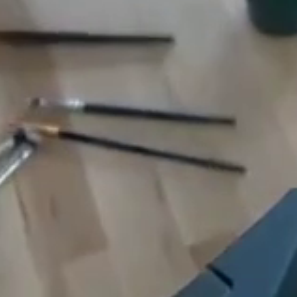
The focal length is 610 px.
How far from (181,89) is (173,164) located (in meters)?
0.060

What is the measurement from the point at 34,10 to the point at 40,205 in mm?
161

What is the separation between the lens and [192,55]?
18.42 inches

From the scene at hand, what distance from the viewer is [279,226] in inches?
3.35

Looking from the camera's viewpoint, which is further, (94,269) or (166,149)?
(166,149)

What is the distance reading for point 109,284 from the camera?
1.312ft

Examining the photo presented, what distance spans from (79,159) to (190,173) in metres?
0.074

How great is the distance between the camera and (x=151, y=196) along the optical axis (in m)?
0.422

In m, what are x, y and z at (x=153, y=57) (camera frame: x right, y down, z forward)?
(0.004, -0.068, 0.472)

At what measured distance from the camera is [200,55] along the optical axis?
467mm

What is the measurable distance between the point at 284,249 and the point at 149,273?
32.8 cm

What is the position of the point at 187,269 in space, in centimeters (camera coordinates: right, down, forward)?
(2.5, 7.5, 39.6)

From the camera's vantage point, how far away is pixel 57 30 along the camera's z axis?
0.494m

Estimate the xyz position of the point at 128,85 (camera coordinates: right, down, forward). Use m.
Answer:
(-0.012, -0.046, 0.463)

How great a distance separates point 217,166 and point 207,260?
0.211ft

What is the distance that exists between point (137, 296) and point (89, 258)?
0.039 metres

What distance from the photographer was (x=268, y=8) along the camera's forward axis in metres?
0.435

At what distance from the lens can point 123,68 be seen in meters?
0.470

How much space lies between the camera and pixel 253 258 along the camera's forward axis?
3.01 inches
